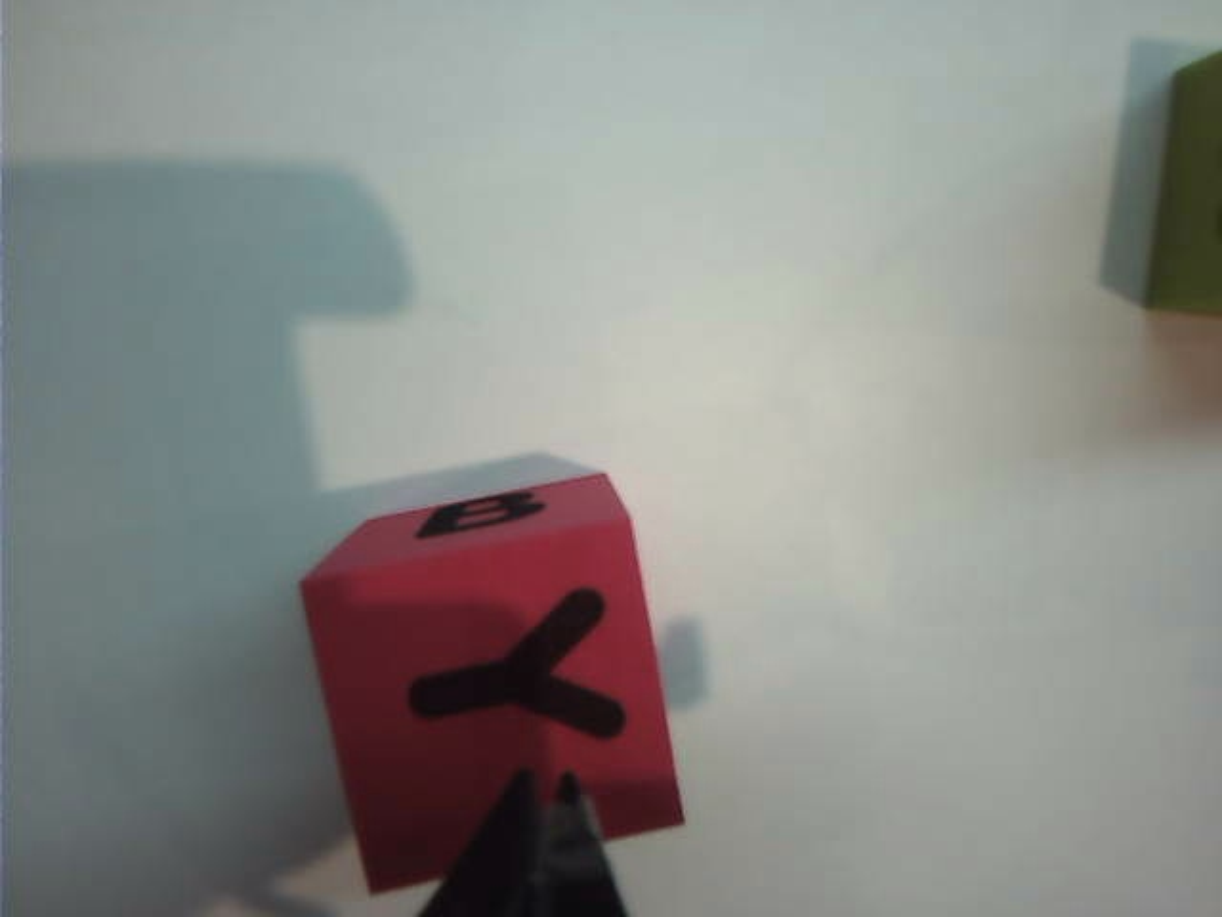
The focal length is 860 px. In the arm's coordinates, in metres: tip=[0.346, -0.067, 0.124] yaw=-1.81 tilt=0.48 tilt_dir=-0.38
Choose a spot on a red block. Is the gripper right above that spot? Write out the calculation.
Red block: pixel (482, 635)
Spot straight below the gripper: (549, 697)
Gap right in the image ≈ -0.011 m
Gap up in the image ≈ 0.010 m
Image right, in the arm's axes = (cos(yaw), sin(yaw)) = (cos(-1.81), sin(-1.81)) = (-0.237, -0.972)
Image up, in the arm's axes = (-sin(yaw), cos(yaw)) = (0.972, -0.237)
Move = gap right * image right + gap up * image up = -0.011 * (-0.237, -0.972) + 0.010 * (0.972, -0.237) = (0.012, 0.008) m
Goal = tip + move = (0.346, -0.067) + (0.012, 0.008) = (0.358, -0.059) m
Distance to move = sqrt(0.012^2 + 0.008^2) = 0.014 m
Lined up (within 0.02 m)? 0.014 < 0.02, so yes
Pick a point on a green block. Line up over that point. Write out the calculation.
Green block: pixel (1186, 268)
Spot straight below the gripper: (549, 697)
Gap right in the image ≈ 0.128 m
Gap up in the image ≈ 0.078 m
Image right, in the arm's axes = (cos(yaw), sin(yaw)) = (cos(-1.81), sin(-1.81)) = (-0.237, -0.972)
Image up, in the arm's axes = (-sin(yaw), cos(yaw)) = (0.972, -0.237)
Move = gap right * image right + gap up * image up = 0.128 * (-0.237, -0.972) + 0.078 * (0.972, -0.237) = (0.045, -0.143) m
Goal = tip + move = (0.346, -0.067) + (0.045, -0.143) = (0.391, -0.210) m
Distance to move = sqrt(0.045^2 + (-0.143)^2) = 0.150 m
Lined up before moving (within 0.02 m)? 0.150 >= 0.02, so no
